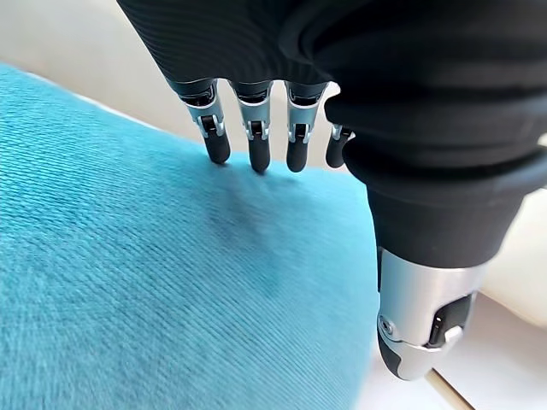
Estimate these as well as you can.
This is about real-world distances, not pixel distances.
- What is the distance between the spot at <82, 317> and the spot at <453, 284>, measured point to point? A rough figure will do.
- 11 centimetres
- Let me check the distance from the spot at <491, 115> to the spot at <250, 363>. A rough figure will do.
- 11 centimetres
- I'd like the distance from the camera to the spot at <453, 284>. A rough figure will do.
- 6 centimetres
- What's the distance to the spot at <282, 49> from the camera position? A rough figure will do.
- 7 centimetres
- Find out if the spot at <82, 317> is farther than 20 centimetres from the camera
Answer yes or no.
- No
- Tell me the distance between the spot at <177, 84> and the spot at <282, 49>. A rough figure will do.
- 5 centimetres
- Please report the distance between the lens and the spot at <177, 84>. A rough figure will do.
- 10 centimetres
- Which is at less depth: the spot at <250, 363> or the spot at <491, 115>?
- The spot at <491, 115>
